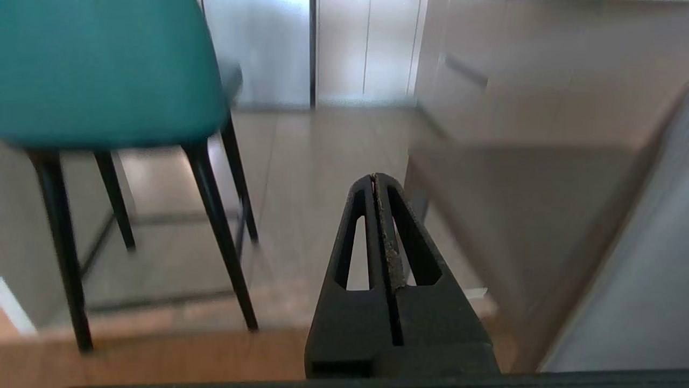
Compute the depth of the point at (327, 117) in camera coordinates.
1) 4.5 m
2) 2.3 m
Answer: 2)
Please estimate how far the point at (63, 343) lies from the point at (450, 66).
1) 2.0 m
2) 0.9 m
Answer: 1)
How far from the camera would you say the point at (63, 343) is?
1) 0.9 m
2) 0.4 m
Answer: 1)
